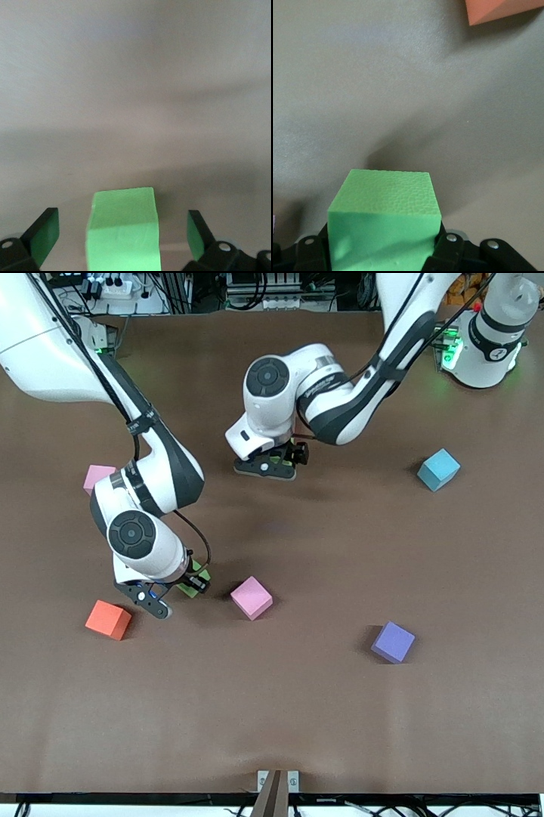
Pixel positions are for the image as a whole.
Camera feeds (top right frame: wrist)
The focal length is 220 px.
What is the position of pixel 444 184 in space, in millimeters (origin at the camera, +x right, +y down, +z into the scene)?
(31, 43, 189)

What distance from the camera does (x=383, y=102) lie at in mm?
171

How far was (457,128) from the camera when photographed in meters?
0.179

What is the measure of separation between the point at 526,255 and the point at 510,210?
0.175ft

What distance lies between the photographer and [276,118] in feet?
0.555

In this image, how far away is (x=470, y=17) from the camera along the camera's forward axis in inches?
6.26

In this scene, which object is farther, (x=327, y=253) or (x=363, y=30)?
(x=363, y=30)

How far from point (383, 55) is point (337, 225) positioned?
12.1 cm

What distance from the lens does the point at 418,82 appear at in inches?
6.65

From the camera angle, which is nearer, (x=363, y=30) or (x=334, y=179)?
(x=363, y=30)

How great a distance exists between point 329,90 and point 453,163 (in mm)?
117

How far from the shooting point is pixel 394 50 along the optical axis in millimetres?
163

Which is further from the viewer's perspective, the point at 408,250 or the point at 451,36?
the point at 451,36

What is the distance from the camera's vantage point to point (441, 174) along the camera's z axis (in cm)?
18.7

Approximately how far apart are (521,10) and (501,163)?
11.7 centimetres

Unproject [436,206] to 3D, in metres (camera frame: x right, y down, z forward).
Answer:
(0.015, 0.039, 0.118)

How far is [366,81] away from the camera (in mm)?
167

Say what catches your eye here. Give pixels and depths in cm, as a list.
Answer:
- green block (383, 222): 10.7 cm
